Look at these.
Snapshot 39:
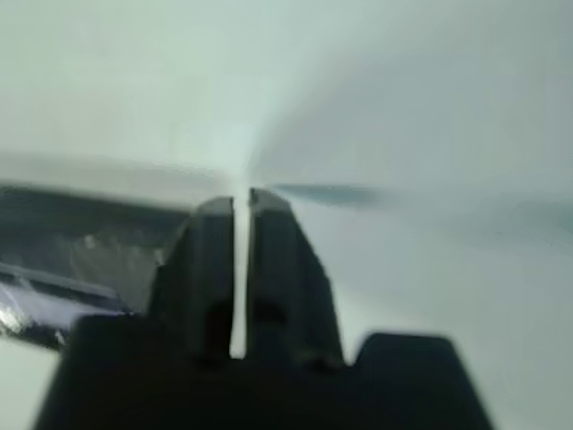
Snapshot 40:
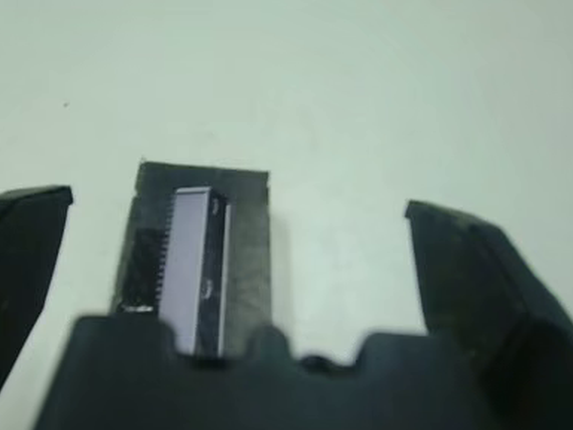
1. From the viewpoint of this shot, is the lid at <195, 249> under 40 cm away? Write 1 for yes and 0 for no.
1
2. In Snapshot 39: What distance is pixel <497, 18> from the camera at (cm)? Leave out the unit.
11.1
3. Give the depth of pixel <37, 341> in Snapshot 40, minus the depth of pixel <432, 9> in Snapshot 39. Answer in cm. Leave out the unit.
5.9
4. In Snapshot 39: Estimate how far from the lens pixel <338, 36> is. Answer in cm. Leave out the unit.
12.1
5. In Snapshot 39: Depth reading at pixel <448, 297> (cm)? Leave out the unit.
14.7
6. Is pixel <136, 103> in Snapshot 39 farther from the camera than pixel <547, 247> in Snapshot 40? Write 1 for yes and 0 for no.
0
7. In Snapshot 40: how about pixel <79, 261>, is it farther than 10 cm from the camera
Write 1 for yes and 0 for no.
1
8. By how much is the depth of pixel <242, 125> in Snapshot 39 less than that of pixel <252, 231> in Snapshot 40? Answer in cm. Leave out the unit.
3.6
